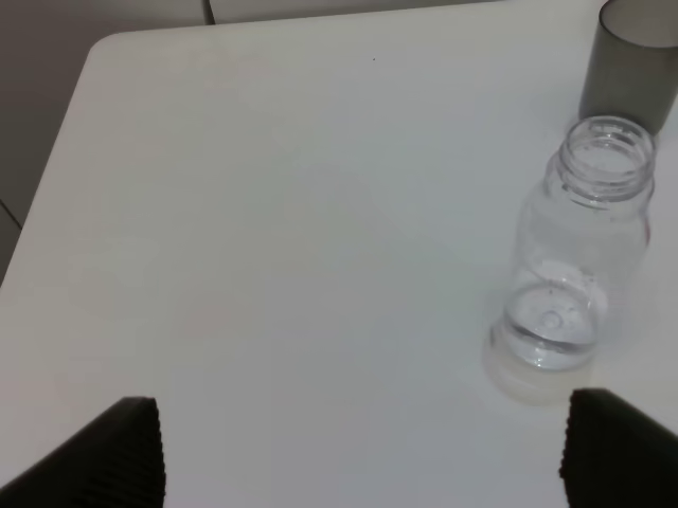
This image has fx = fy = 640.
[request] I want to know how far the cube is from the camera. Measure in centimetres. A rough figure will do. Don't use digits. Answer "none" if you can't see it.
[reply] none
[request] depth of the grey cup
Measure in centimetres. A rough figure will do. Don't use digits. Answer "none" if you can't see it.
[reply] forty-two centimetres
